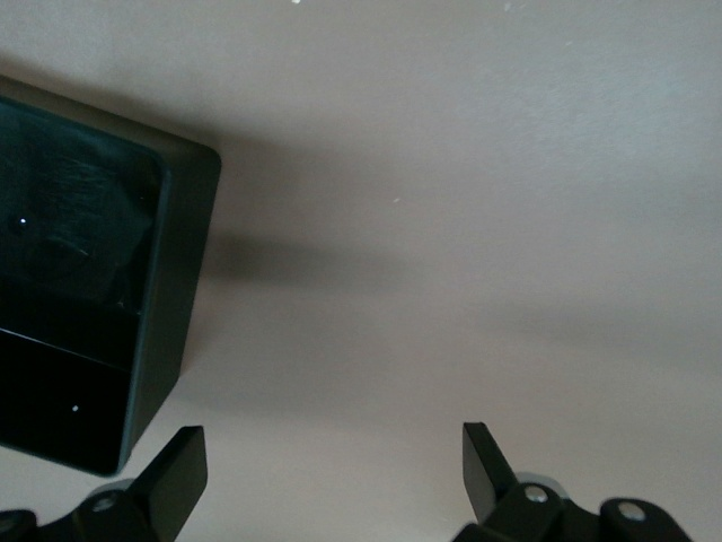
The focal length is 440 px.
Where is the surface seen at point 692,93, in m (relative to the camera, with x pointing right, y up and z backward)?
(0.216, 0.118, -0.285)

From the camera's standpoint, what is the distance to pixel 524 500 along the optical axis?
3.98 inches

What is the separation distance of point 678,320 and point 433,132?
241 mm

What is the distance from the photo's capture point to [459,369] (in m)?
0.369

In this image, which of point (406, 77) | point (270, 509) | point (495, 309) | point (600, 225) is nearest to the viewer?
point (406, 77)

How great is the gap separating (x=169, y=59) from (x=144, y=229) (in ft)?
0.417

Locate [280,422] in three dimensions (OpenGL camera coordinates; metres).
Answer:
(-0.078, -0.139, -0.404)

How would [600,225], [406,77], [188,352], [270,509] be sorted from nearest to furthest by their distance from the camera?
[406,77]
[600,225]
[188,352]
[270,509]

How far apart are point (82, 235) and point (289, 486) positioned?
0.296 meters

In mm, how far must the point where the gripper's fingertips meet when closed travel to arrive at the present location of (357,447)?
264

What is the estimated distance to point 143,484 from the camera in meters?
0.114

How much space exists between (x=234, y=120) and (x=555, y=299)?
0.913 ft

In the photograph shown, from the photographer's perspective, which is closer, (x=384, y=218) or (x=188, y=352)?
(x=384, y=218)

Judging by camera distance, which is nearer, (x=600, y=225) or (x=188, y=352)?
(x=600, y=225)

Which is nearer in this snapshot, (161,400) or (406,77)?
(406,77)

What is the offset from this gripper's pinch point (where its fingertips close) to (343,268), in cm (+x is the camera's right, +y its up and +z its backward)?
(-0.5, 6.3, -18.3)

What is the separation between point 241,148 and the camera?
0.320 m

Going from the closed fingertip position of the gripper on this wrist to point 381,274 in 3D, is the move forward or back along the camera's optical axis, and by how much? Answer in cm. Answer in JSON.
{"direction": "forward", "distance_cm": 18.2}

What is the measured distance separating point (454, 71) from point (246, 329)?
0.257 metres

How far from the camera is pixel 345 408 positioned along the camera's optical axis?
1.288ft

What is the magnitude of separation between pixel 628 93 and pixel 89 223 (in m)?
0.404

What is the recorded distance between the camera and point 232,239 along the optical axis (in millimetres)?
344

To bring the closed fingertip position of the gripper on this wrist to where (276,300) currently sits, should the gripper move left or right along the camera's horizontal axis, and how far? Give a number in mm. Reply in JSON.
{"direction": "left", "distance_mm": 61}

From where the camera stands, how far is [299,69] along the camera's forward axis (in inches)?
11.79

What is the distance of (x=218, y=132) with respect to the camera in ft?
1.040

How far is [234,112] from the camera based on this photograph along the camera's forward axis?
0.313 m

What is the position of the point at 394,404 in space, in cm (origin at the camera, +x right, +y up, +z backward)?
(2.7, -11.7, -38.7)
